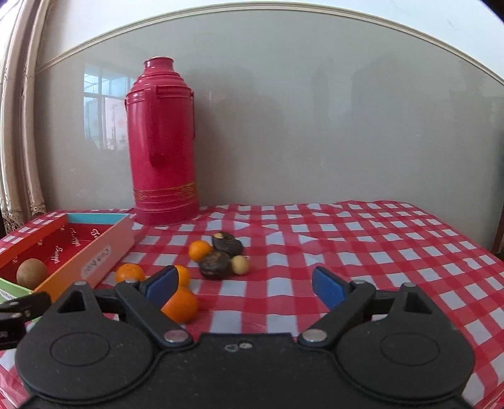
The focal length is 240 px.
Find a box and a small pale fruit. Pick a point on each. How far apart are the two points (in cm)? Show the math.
Box: at (91, 251), depth: about 24.8 cm
Small pale fruit: at (240, 264), depth: about 28.2 cm
Gap in the image plane: about 19.0 cm
Depth gap = 28.2 - 24.8 = 3.4 cm
Straight-line distance = sqrt(gap in the image plane^2 + depth gap^2) = sqrt(19.0^2 + 3.4^2) = 19.3 cm
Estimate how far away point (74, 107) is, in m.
0.52
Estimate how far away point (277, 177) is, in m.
0.57
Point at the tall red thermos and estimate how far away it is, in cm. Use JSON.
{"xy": [164, 141], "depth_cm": 40.1}
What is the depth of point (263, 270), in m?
0.30
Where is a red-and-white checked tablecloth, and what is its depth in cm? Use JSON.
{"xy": [377, 245], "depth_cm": 33.9}
